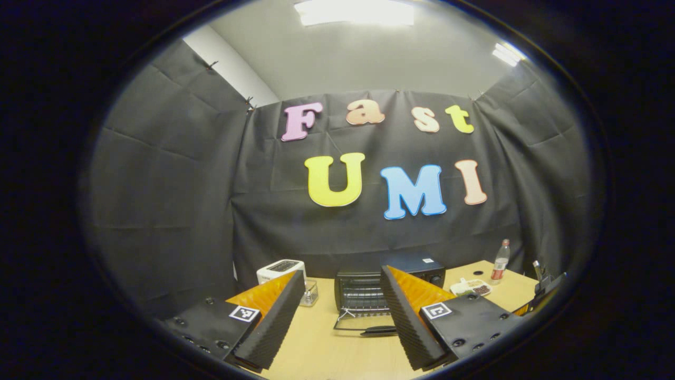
For the open oven at (390, 287) versus the spot at pixel (232, 191), closer to the camera is the open oven at (390, 287).
The image puts the spot at pixel (209, 180) at a depth of 0.77 m.
A straight line from the open oven at (390, 287) to the spot at pixel (356, 171) would be 0.88 m long.
By my estimate, the spot at pixel (236, 171) is 1.01 m from the camera.
Relative to the camera, the spot at pixel (356, 171) sits at a depth of 0.95 m.
